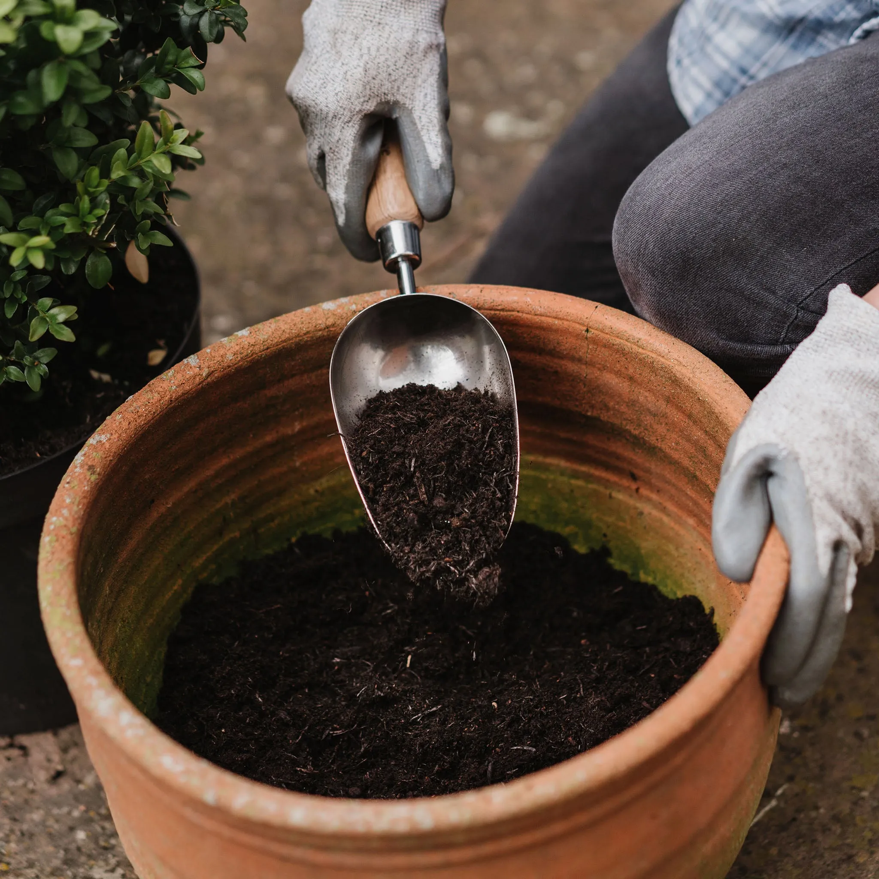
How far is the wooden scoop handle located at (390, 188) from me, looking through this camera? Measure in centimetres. Roughly 84.7cm
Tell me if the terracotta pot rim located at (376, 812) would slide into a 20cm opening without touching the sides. No
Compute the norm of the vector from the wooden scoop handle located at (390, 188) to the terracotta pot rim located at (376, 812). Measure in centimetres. Roughly 39.7cm
